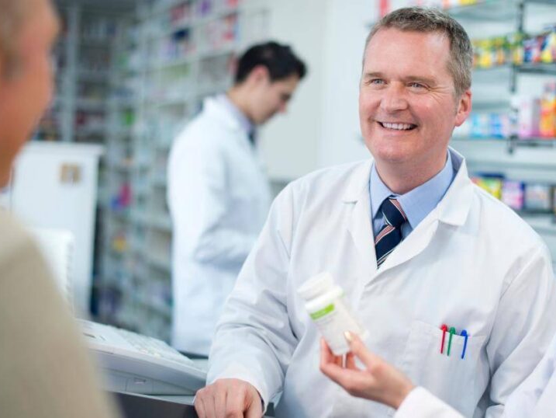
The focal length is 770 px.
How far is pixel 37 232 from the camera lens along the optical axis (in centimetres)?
334

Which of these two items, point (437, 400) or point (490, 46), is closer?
point (437, 400)

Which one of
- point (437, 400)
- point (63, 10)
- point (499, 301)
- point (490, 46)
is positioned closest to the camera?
point (437, 400)

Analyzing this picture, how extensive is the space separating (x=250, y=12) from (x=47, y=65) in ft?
17.6

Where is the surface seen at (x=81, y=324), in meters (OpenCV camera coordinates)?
(-0.45, 0.26, 1.76)

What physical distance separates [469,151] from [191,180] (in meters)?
1.45

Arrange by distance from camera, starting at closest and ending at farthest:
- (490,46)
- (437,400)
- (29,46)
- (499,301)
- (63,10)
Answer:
(29,46) → (437,400) → (499,301) → (490,46) → (63,10)

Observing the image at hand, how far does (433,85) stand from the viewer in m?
1.79

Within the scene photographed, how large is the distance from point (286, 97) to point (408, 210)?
2.18 meters

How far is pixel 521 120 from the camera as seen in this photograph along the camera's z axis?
3218mm

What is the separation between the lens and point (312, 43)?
5404mm

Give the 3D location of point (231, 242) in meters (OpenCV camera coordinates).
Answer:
(-0.21, 0.15, 3.45)

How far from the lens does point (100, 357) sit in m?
1.56

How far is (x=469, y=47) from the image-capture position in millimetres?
1872

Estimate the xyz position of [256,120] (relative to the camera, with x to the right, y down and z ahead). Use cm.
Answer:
(-11, -45, 390)

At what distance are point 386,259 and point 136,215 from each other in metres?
7.01

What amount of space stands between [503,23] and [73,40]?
7933 millimetres

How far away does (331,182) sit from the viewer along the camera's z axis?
195 cm

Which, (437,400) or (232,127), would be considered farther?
(232,127)

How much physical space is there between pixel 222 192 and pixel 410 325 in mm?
1969

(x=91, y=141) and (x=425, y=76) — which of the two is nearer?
(x=425, y=76)

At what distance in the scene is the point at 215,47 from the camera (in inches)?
267

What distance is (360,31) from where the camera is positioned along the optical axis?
194 inches
